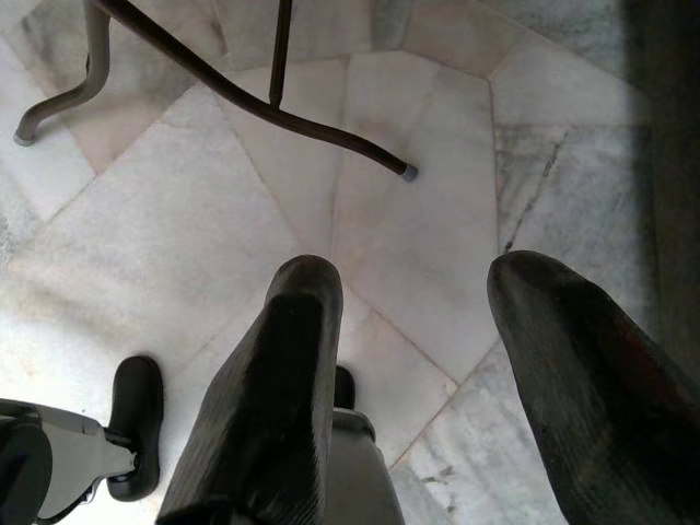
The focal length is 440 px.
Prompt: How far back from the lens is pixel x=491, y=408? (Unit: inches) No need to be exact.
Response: 25

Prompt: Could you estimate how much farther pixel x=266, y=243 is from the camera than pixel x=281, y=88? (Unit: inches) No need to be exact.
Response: 4

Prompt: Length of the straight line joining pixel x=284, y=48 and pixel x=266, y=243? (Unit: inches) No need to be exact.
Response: 11

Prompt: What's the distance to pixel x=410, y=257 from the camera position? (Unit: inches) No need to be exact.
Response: 26

